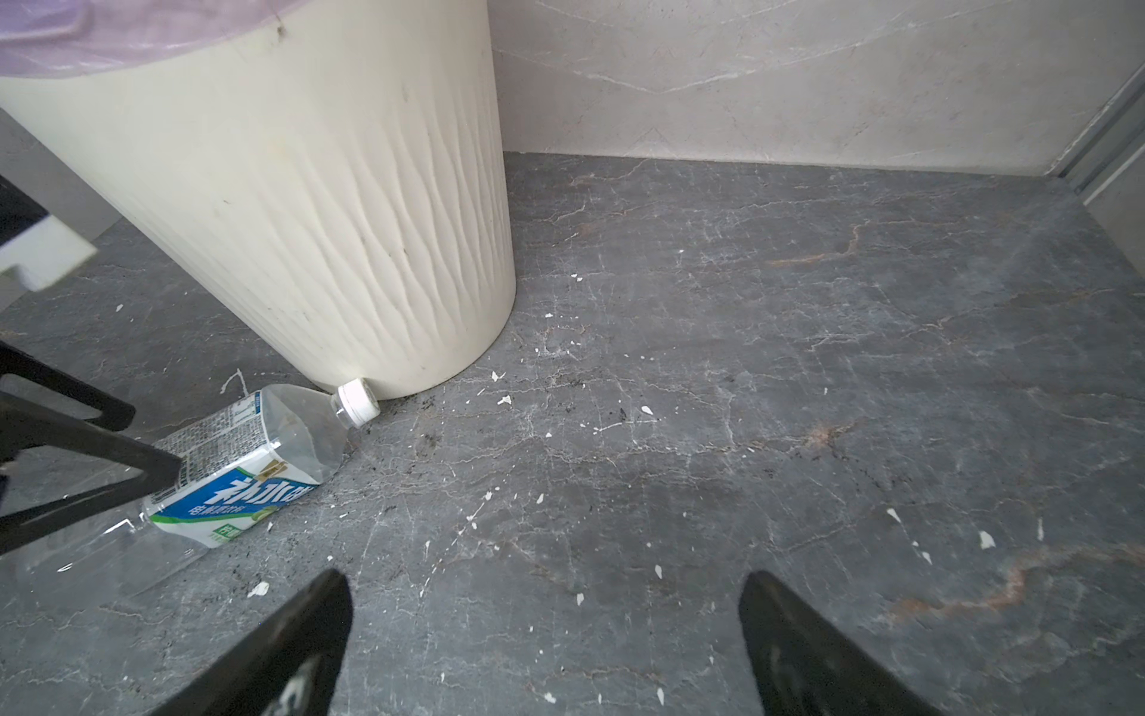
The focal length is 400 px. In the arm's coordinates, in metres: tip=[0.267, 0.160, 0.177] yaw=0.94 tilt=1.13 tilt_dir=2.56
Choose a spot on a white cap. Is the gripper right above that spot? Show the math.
White cap: pixel (359, 404)
Going straight down, the gripper lands at: (569, 645)
Offset right in the picture ≈ -0.144 m
Offset up in the picture ≈ 0.135 m
Picture right, in the arm's axes = (cos(yaw), sin(yaw)) = (cos(0.94), sin(0.94)) = (0.590, 0.808)
Picture up, in the arm's axes = (-sin(yaw), cos(yaw)) = (-0.808, 0.590)
Move = offset right × picture right + offset up × picture up = -0.144 × (0.590, 0.808) + 0.135 × (-0.808, 0.590) = (-0.194, -0.037) m
Goal = tip + move = (0.267, 0.160) + (-0.194, -0.037) = (0.073, 0.123) m
Length of the move = √((-0.194)² + (-0.037)²) = 0.197 m
Lined up (within 0.02 m)? 0.197 ≥ 0.02, so no
